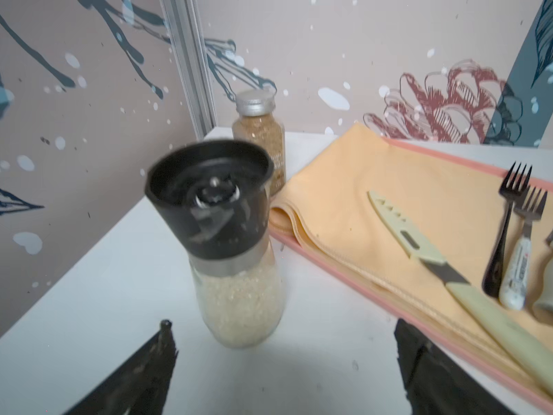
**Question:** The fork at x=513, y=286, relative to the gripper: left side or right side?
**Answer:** right

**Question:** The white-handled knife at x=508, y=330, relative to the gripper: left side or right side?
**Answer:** right

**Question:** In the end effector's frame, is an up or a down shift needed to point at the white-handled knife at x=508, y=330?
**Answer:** down

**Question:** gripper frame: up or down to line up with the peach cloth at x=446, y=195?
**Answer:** down

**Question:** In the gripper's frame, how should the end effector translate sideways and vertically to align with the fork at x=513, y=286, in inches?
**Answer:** 7.1 in to the right, 2.0 in down

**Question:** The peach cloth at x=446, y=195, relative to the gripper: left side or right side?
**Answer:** right

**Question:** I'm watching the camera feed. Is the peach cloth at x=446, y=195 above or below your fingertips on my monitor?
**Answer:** above

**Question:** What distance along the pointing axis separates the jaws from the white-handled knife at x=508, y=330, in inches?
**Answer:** about 1.7 in

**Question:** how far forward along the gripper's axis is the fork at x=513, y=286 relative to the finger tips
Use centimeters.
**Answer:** about 7.4 cm

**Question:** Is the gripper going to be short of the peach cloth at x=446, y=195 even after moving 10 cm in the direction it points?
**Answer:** yes

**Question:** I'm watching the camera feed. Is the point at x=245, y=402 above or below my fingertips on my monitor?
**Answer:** below

